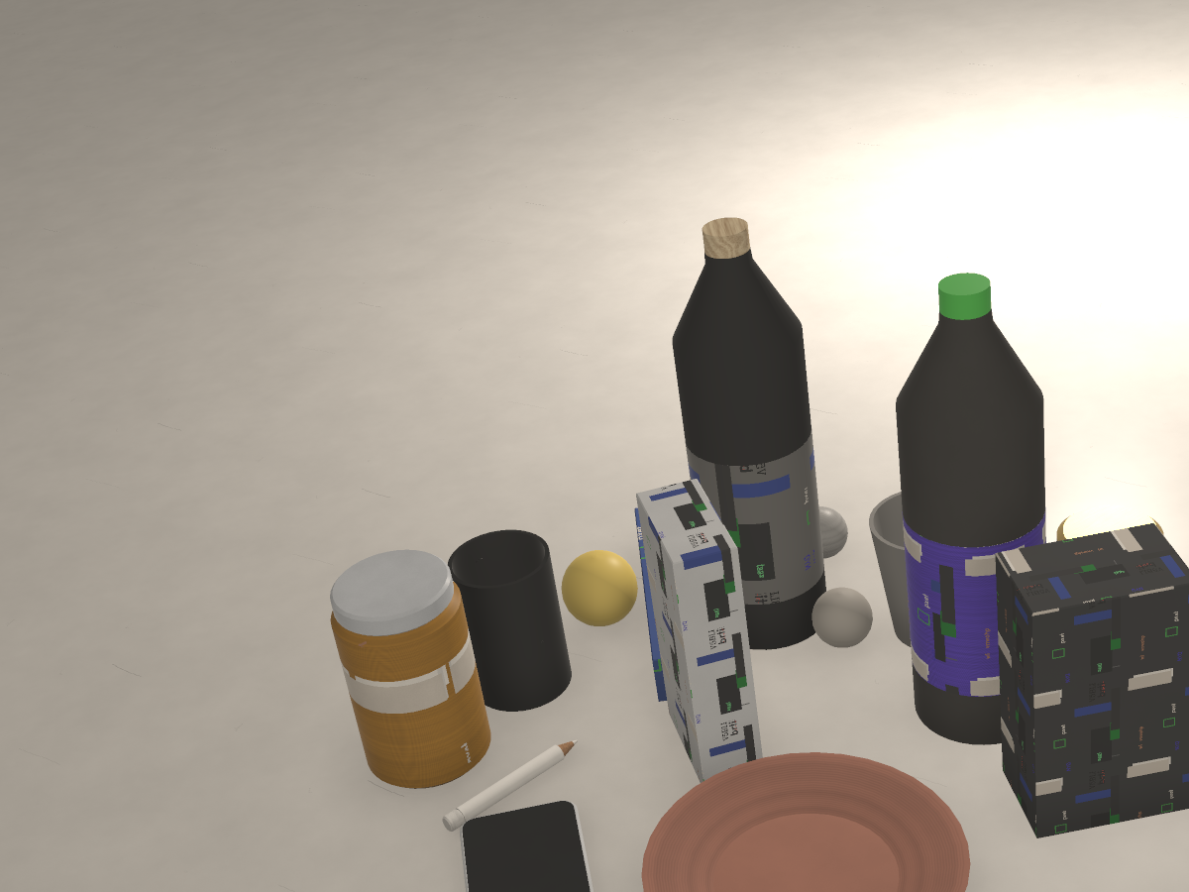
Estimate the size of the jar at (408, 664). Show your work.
Physical size ≈ 15.9 cm
Endpoints: (381, 553), (439, 784)
Size in pixels = √((439 - 381)² + (784 - 553)²) = 238 px
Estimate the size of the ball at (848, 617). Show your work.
Physical size ≈ 4.2 cm
Endpoints: (811, 617), (872, 617)
Size in pixels = 872 - 811 = 61 px
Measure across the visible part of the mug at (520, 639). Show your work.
Physical size ≈ 12.7 cm
Endpoints: (492, 532), (538, 707)
Size in pixels = √((538 - 492)² + (707 - 532)²) = 181 px
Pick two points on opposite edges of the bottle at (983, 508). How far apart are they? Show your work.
Physical size ≈ 8.5 cm
Endpoints: (903, 512), (1044, 505)
Size in pixels = √((1044 - 903)² + (512 - 505)²) = 141 px
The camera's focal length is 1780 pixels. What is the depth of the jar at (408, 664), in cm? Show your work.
Distance = focal length × physical size / size in pixels = 1780 × 15.9 / 238 = 118.9 cm
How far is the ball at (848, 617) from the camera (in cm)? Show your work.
Distance = focal length × physical size / size in pixels = 1780 × 4.2 / 61 = 122.6 cm
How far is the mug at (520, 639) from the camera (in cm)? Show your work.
Distance = focal length × physical size / size in pixels = 1780 × 12.7 / 181 = 124.9 cm
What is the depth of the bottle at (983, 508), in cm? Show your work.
Distance = focal length × physical size / size in pixels = 1780 × 8.5 / 141 = 107.3 cm
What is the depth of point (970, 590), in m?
1.100
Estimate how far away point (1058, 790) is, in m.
1.064
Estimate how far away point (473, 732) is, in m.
1.196
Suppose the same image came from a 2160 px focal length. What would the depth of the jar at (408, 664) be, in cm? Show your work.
Distance = focal length × physical size / size in pixels = 2160 × 15.9 / 238 = 144.3 cm
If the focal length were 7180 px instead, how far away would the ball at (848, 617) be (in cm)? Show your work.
Distance = focal length × physical size / size in pixels = 7180 × 4.2 / 61 = 494.4 cm
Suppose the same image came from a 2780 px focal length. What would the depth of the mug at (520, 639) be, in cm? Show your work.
Distance = focal length × physical size / size in pixels = 2780 × 12.7 / 181 = 195.1 cm
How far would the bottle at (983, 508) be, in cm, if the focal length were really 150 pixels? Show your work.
Distance = focal length × physical size / size in pixels = 150 × 8.5 / 141 = 9.0 cm
